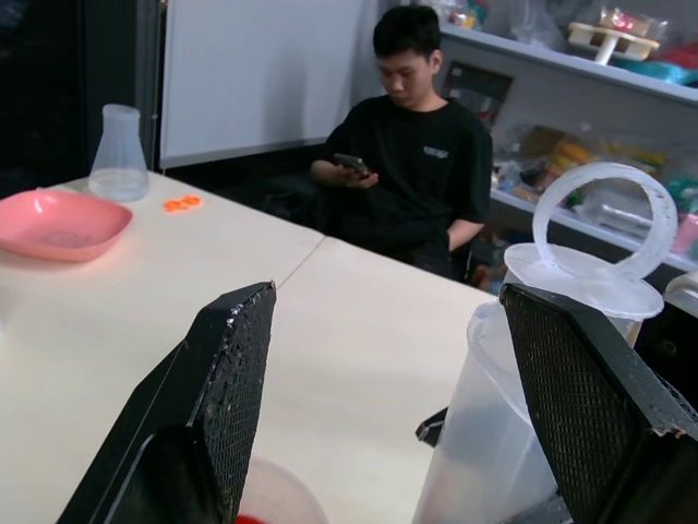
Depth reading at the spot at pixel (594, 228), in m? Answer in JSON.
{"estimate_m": 1.385}
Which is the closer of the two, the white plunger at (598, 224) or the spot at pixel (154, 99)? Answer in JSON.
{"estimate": "spot at pixel (154, 99)"}
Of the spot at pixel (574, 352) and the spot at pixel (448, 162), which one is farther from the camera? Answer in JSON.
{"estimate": "spot at pixel (448, 162)"}
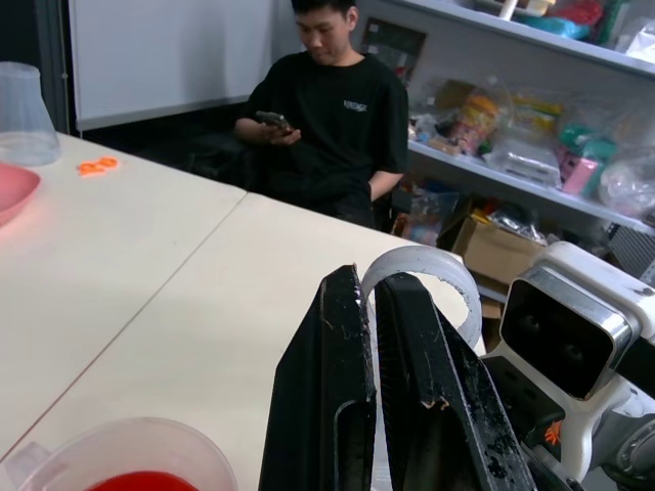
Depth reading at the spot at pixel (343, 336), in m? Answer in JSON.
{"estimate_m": 0.069}
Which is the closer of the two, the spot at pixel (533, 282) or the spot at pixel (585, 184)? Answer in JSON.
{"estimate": "spot at pixel (533, 282)"}
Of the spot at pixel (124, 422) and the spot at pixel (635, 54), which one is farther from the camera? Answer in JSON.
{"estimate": "spot at pixel (635, 54)"}
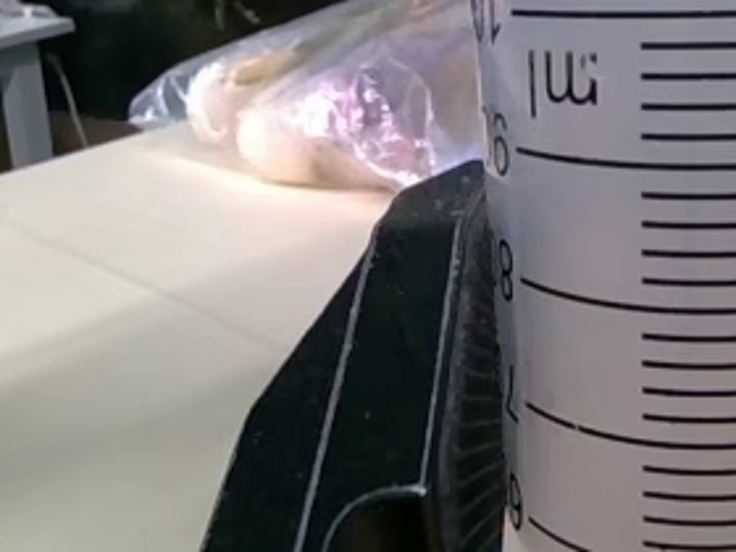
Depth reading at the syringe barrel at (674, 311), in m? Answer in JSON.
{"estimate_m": 0.071}
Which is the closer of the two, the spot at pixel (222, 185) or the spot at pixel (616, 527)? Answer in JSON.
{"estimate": "spot at pixel (616, 527)"}
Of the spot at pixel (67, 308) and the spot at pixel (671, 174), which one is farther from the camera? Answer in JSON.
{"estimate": "spot at pixel (67, 308)"}
